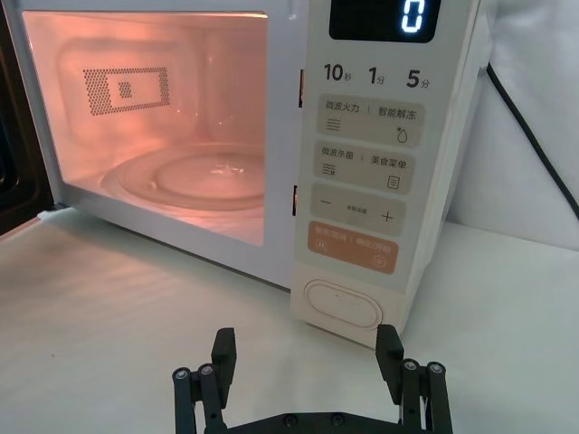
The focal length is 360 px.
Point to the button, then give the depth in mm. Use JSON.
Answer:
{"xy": [341, 304], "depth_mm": 249}

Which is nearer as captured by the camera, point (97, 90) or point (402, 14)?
point (402, 14)

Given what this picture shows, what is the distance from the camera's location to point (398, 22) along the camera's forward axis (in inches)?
6.66

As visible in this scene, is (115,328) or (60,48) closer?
(115,328)

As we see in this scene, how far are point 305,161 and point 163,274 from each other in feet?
0.662

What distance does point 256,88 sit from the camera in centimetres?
56.8

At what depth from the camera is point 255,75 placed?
0.561 m

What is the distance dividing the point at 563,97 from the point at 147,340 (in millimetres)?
475

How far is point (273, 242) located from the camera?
28.0 centimetres

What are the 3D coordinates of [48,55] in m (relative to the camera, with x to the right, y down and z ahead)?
(-0.266, -0.183, 0.385)

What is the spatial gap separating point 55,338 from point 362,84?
10.95 inches

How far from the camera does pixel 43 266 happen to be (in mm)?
349

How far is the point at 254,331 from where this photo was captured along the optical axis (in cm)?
28.1

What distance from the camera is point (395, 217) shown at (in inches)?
8.11

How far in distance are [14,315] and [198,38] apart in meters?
0.470

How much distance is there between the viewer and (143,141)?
0.531 m

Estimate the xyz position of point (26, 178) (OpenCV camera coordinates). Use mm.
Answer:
(-307, -51, 409)

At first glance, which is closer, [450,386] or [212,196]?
[450,386]
